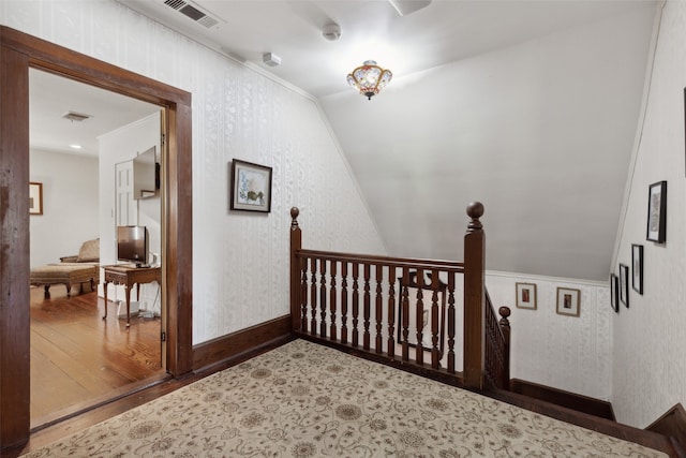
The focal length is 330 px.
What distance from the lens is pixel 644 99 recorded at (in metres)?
2.54

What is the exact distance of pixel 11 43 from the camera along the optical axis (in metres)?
1.67

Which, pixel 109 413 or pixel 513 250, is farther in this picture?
pixel 513 250

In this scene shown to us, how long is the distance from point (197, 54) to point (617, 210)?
4.24m

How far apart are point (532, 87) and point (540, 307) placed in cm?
310

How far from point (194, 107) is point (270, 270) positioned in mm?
1574

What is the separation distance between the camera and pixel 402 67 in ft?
9.80

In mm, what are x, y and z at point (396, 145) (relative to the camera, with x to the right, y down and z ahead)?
(629, -992, 3893)

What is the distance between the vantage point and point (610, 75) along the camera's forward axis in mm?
2561

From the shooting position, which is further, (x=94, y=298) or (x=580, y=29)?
(x=94, y=298)

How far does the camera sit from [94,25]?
199cm

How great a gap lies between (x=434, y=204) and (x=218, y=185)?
2.79 m

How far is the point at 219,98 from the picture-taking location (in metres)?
2.73

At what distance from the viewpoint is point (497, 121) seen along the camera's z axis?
3209mm

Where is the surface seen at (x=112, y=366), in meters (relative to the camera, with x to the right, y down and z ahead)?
(-1.92, 1.14, 2.73)

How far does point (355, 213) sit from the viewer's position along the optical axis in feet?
15.3

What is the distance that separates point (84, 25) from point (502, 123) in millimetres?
3344

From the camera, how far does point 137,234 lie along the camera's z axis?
419 cm

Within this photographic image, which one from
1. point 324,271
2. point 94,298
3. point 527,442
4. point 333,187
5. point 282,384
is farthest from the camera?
point 94,298

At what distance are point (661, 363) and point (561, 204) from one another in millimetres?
1958

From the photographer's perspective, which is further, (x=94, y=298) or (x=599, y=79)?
(x=94, y=298)

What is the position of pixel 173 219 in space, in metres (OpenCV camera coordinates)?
(-1.27, -0.07, 2.45)

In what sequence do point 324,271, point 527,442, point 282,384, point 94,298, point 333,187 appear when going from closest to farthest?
point 527,442, point 282,384, point 324,271, point 333,187, point 94,298
